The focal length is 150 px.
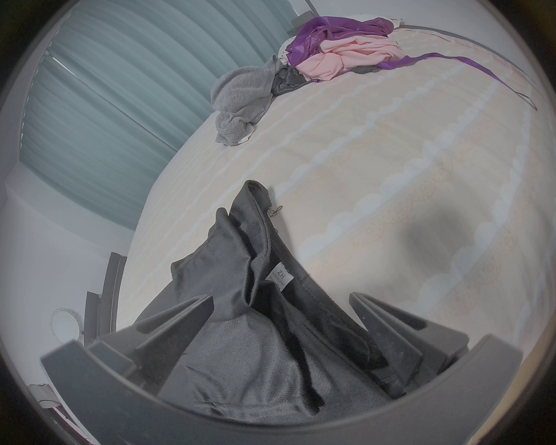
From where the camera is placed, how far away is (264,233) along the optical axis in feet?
0.408

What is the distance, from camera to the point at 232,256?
14.1 cm

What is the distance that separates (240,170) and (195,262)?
15.4cm

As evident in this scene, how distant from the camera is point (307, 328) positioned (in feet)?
0.281

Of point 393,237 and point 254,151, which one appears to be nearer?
point 393,237

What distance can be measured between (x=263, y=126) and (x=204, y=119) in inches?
52.23

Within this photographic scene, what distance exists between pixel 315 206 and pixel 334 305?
83mm

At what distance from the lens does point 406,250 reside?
0.263 ft

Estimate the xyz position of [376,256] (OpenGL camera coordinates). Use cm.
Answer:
(6.8, -2.3, -9.0)

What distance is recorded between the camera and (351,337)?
0.072 m

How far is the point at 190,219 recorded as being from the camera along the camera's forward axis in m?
0.268

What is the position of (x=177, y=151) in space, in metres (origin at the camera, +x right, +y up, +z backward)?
(-1.025, 0.731, -1.266)

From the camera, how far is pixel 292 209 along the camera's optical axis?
146mm

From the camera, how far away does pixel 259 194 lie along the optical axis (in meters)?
0.155

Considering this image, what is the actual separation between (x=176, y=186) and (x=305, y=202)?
0.498 metres

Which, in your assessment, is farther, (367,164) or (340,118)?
(340,118)

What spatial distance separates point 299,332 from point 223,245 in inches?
4.41

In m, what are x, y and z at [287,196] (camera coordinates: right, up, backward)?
(0.011, 0.028, -0.156)

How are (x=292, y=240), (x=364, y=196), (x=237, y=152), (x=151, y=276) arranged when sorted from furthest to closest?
(x=151, y=276) > (x=237, y=152) > (x=292, y=240) > (x=364, y=196)

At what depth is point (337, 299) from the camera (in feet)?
0.307

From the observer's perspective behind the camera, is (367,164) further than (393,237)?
Yes

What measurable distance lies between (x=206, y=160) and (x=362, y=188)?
1.295 feet

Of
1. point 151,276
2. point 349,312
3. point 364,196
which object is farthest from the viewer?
point 151,276
